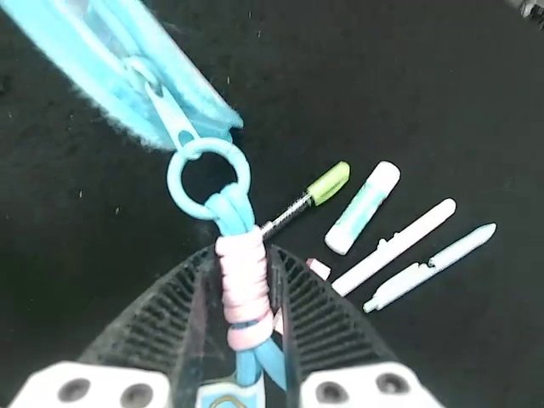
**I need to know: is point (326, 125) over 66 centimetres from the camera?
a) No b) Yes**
a

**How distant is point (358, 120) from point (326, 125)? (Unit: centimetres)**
2.5 centimetres

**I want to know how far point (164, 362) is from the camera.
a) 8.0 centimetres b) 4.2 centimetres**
a

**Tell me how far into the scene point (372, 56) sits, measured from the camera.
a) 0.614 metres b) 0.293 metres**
b

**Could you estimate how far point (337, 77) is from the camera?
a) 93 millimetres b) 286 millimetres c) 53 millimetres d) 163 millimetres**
b

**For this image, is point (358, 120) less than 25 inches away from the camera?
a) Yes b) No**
a

